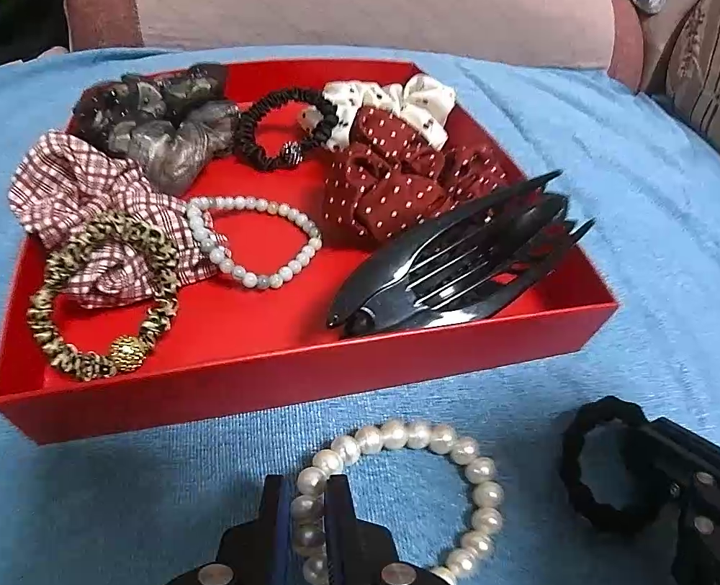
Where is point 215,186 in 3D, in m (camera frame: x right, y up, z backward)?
(-0.075, 0.059, -0.224)

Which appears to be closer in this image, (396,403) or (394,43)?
(396,403)

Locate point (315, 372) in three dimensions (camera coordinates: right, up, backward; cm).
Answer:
(-1.4, -2.5, -13.7)

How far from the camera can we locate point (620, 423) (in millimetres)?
159

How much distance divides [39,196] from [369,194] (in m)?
0.137

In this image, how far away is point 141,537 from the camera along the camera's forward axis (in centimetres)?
10.9

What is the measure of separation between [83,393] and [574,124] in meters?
0.436

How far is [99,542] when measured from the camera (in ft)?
0.343

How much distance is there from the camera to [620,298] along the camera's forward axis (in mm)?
221

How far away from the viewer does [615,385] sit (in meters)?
0.179

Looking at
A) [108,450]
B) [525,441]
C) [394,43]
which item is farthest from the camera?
[394,43]

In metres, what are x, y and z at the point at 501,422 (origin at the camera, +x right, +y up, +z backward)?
(0.055, -0.047, -0.157)

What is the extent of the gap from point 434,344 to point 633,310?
149 mm

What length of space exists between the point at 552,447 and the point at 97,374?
173 mm

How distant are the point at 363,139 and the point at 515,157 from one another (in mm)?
150

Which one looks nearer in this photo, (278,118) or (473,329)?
(473,329)

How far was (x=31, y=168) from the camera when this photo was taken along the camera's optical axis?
14.0cm

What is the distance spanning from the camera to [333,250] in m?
0.202

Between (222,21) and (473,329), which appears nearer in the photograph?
(473,329)

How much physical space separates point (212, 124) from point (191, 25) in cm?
30.4

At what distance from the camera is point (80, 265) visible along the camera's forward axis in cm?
13.6

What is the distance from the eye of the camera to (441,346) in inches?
5.80

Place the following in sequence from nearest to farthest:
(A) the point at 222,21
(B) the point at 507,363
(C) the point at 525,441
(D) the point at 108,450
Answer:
1. (D) the point at 108,450
2. (C) the point at 525,441
3. (B) the point at 507,363
4. (A) the point at 222,21
